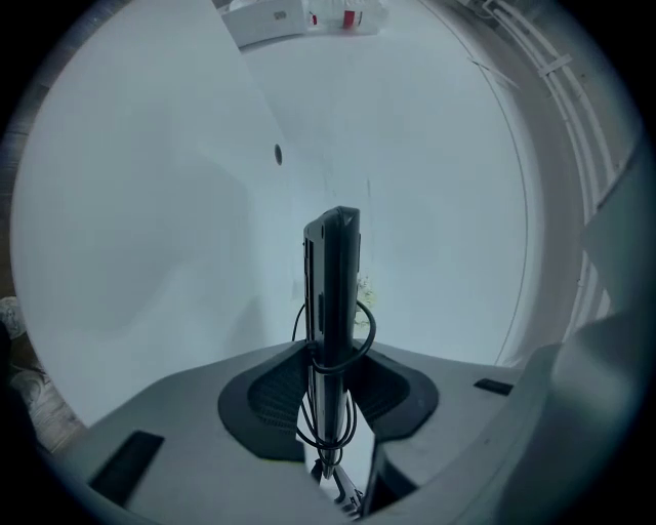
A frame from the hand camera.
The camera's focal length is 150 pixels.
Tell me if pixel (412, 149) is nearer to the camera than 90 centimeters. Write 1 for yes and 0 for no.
1
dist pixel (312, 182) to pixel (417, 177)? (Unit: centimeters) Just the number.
44.3
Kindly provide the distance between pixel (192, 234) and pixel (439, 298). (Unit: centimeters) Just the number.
87.4
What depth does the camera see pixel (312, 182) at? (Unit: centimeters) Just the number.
56.1
